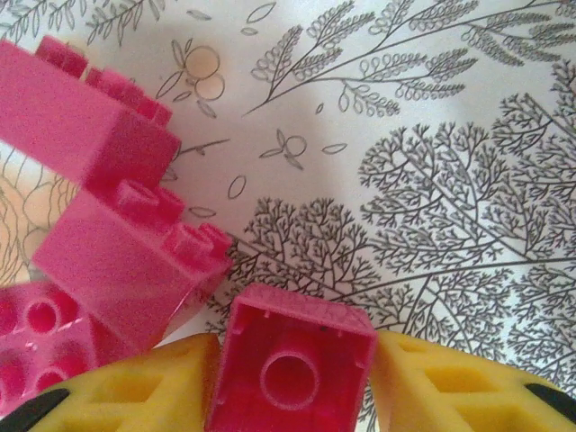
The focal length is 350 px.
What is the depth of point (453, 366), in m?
0.071
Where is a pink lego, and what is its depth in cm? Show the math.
Position in the image: (292, 396)
Edges: (223, 355), (363, 386)
Size in pixels = √((363 - 223)² + (386 - 355)²) = 143 px
Actual size ≈ 3.2 cm
Distance = focal length × actual size / size in pixels = 350 × 3.2 / 143 = 7.8 cm
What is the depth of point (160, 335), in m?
0.071
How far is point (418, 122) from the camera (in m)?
0.096
